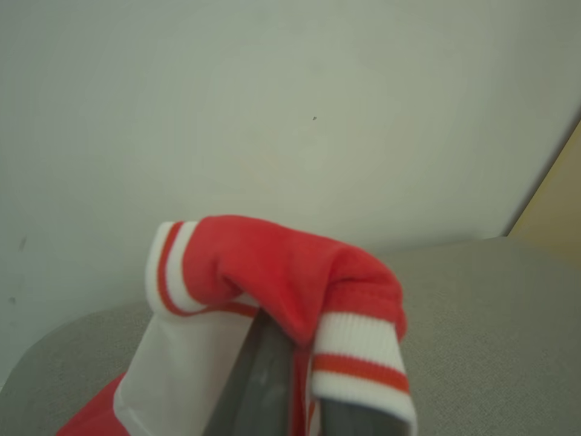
[request] How far is it from the spot at (x=553, y=401) over to the seat at pixel (x=535, y=333) in cm? Answer in a sentence.
[reply] That's roughly 9.6 cm.
[request] Say the depth of the seat at pixel (x=535, y=333). Use cm. Tell me briefly.
[reply] Looks like 32.0 cm.
[request] Between the spot at (x=431, y=270) and the spot at (x=482, y=368), how far is it in cm? Answer in a sentence.
[reply] I get 16.5 cm.
[request] The spot at (x=482, y=368) and the spot at (x=310, y=109): how much farther off is the second one in cm? Answer in a sentence.
[reply] The spot at (x=310, y=109) is farther by 14.7 cm.
